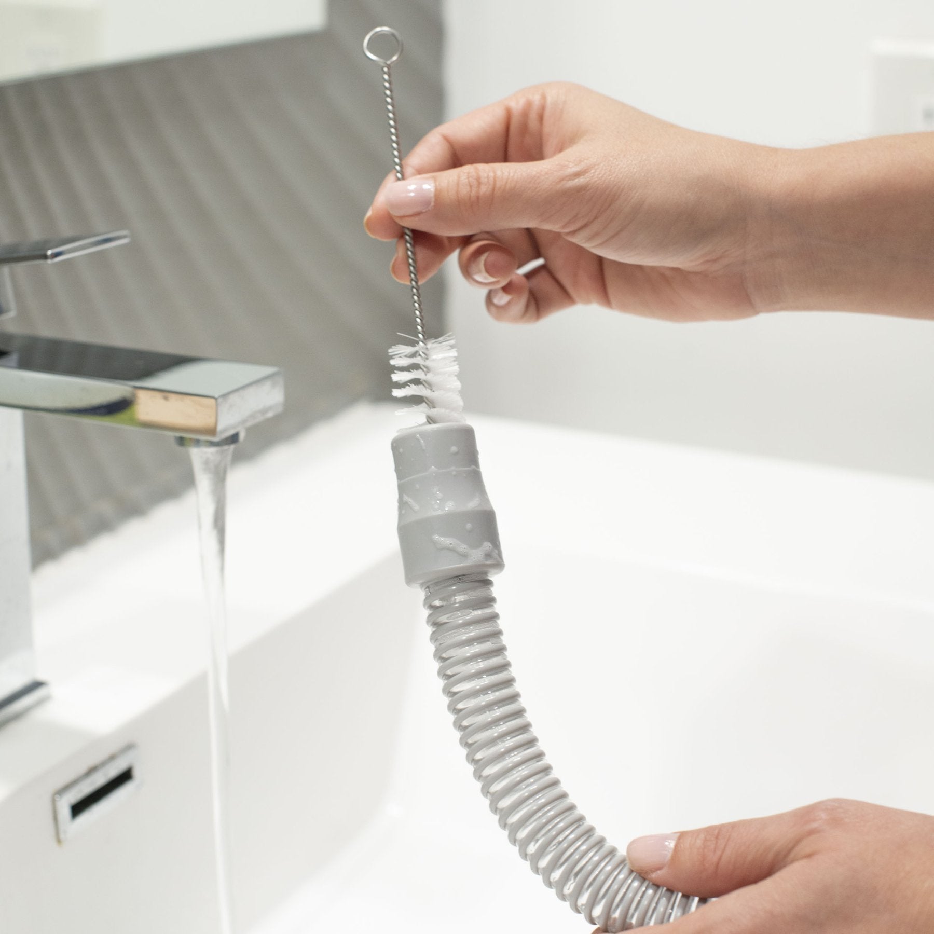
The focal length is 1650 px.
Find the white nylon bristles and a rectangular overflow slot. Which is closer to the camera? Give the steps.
White nylon bristles: at (429, 378), depth ≈ 48.5 cm
Rectangular overflow slot: at (95, 792), depth ≈ 56.1 cm
Compare the depths: 48.5 < 56.1
Answer: white nylon bristles
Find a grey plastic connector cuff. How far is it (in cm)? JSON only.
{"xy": [443, 504], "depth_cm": 46.7}
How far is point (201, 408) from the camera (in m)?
0.500
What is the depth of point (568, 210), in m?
0.561
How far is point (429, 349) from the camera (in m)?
0.487
